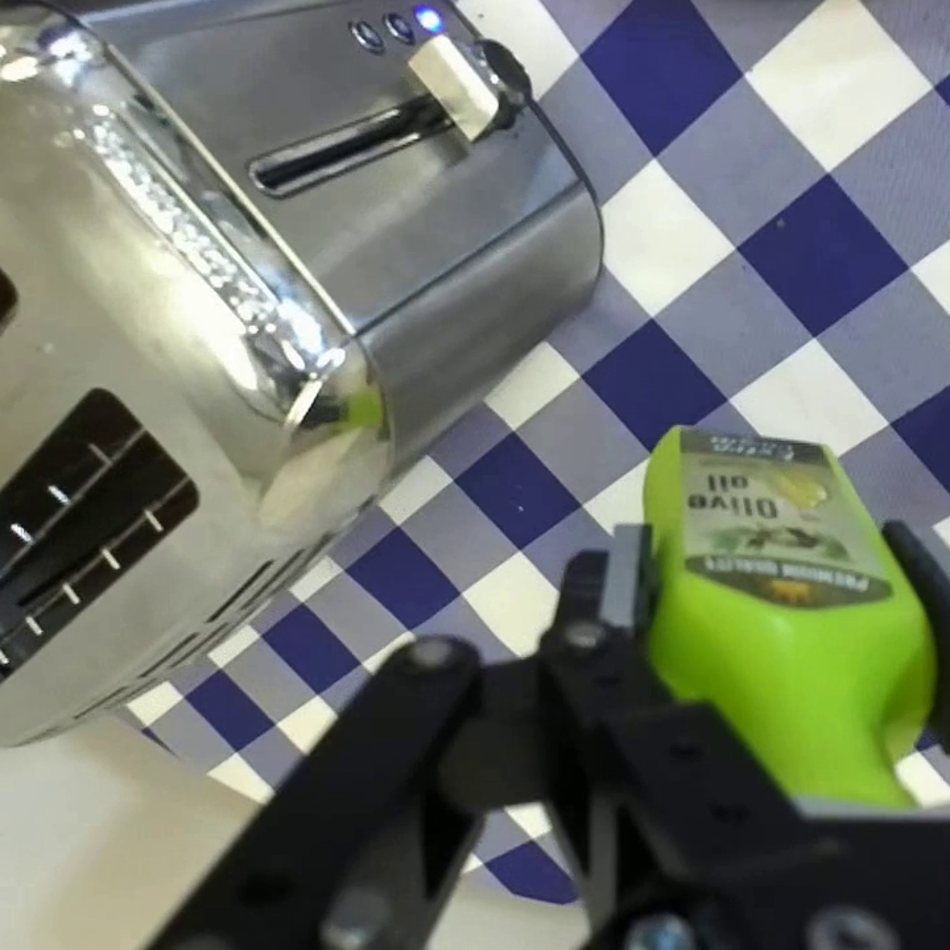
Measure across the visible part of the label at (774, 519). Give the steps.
Actual span ≈ 3.1 cm
Edges: (684, 519), (860, 519)
Span in the image = 860 − 684 = 176 px
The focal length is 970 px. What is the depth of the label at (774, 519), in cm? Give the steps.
Depth = focal length × actual span ÷ span in the image = 970 × 3.1 ÷ 176 = 17.1 cm
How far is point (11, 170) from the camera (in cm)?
20.5
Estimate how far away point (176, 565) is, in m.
0.237
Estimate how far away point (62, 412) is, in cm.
22.8
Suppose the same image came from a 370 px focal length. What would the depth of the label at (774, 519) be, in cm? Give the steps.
Depth = focal length × actual span ÷ span in the image = 370 × 3.1 ÷ 176 = 6.5 cm
